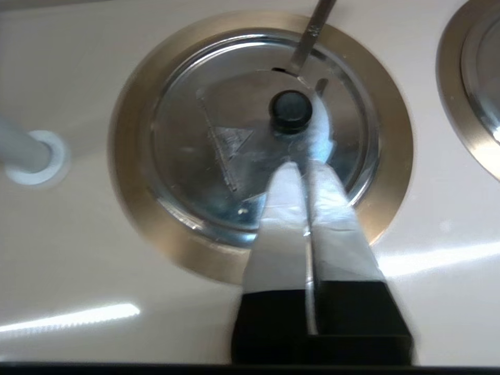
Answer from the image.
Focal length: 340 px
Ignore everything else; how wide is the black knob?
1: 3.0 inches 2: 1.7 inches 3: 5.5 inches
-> 2
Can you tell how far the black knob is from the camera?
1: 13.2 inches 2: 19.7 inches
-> 1
